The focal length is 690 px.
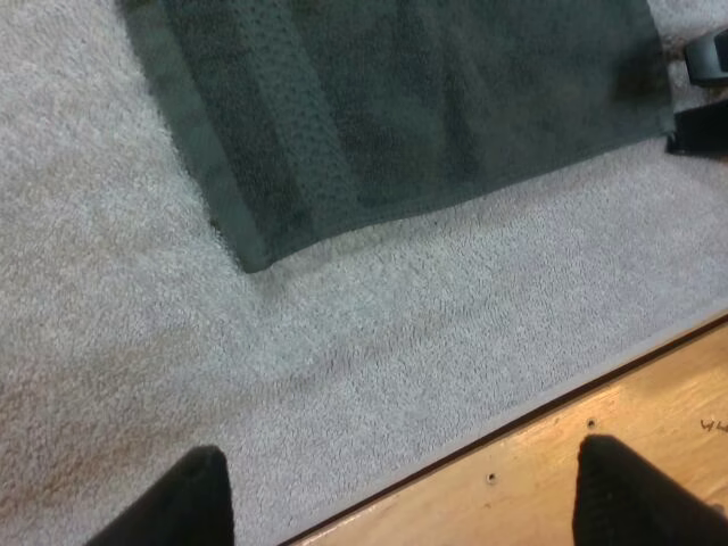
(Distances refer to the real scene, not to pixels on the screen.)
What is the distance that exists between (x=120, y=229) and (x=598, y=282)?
253 mm

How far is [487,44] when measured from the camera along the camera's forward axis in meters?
0.363

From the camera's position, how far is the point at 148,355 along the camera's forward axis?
0.298 metres

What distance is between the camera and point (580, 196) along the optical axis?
15.20 inches

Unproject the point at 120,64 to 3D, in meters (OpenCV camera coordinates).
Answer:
(-0.110, -0.094, 0.296)

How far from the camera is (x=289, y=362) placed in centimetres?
32.2

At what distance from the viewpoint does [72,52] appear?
0.289 meters

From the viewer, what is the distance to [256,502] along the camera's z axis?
12.38 inches

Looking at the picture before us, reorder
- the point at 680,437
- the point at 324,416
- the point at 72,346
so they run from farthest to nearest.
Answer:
the point at 680,437, the point at 324,416, the point at 72,346

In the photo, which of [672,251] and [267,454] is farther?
[672,251]

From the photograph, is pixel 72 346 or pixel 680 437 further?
pixel 680 437

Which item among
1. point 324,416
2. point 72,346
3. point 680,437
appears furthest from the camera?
point 680,437

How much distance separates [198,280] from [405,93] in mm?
137

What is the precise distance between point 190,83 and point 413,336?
157 millimetres

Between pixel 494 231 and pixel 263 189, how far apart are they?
124 millimetres

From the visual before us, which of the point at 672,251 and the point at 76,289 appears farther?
the point at 672,251

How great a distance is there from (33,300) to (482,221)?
214 mm

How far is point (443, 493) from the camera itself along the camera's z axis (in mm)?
351

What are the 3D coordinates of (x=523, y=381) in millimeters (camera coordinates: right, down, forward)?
(77, 52, 371)

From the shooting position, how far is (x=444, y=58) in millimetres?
352

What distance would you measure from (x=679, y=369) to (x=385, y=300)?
0.632 feet

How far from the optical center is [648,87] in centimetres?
40.2

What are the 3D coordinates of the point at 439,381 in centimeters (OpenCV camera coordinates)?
(3.0, 4.9, 35.2)
